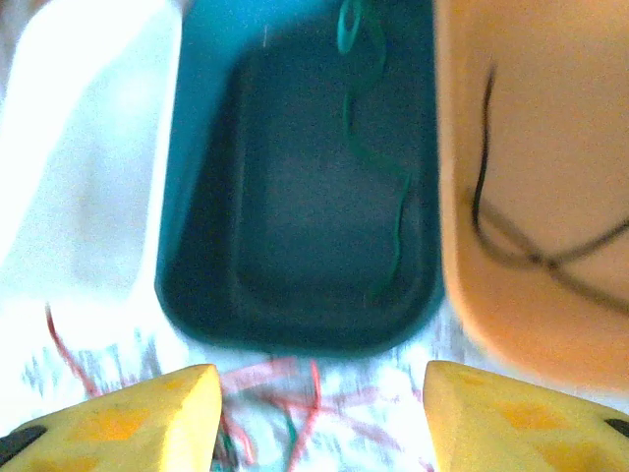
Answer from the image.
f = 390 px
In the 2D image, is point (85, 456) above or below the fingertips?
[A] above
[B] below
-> B
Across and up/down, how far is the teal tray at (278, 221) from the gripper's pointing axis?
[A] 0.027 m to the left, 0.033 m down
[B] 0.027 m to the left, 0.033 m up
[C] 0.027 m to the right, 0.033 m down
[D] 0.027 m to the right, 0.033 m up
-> A
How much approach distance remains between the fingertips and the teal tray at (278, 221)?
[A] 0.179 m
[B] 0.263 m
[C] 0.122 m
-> A
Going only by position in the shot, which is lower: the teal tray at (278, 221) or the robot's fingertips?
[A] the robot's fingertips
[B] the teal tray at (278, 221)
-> A
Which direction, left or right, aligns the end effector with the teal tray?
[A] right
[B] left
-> B
